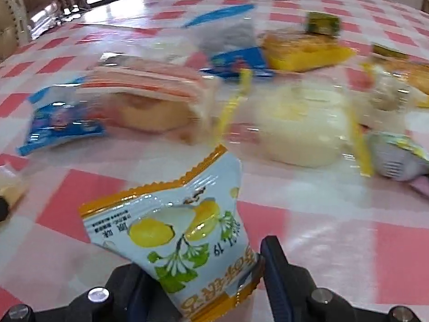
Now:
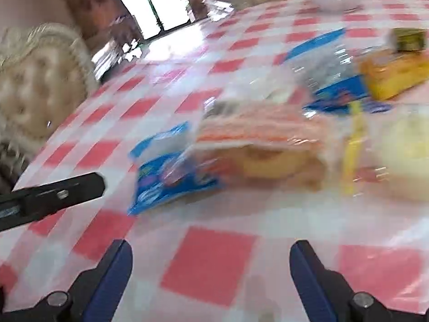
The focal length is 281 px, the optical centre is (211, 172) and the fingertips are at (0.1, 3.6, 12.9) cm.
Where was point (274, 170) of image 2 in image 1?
[153, 121]
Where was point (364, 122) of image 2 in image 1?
[249, 86]
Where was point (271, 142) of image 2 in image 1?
[145, 90]
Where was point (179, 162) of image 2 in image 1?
[67, 106]
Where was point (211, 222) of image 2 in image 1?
[90, 166]
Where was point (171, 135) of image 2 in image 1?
[70, 85]
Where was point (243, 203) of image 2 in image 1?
[122, 150]
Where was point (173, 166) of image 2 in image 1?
[61, 110]
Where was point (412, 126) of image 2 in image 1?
[294, 91]
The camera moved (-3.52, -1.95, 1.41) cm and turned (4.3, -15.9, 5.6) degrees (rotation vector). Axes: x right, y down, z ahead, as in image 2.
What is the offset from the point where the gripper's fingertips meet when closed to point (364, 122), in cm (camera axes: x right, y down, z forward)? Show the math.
Same point in image 1: (249, 86)
Lens distortion: too large to triangulate
Estimated depth ~ 19.2 cm
Right of the camera ~ 11.9 cm
Down from the camera ~ -3.8 cm
From the fingertips = (right, down, depth) - fingertips = (11.9, -3.8, 19.2) - (0.1, 3.6, 12.9) = (11.8, -7.4, 6.3) cm
Is that point where the fingertips would close? no
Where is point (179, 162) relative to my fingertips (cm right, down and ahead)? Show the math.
Same point in image 1: (67, 106)
Lens distortion: too large to triangulate
Estimated depth ~ 21.1 cm
Right of the camera = (x - centre x) * depth / focal length = (179 - 211) * 21.1 / 281 = -2.4 cm
Down from the camera = (y - centre y) * depth / focal length = (162 - 172) * 21.1 / 281 = -0.8 cm
From the fingertips = (right, down, depth) - fingertips = (-2.4, -0.8, 21.1) - (0.1, 3.6, 12.9) = (-2.5, -4.4, 8.2) cm
Is that point where the fingertips would close? no
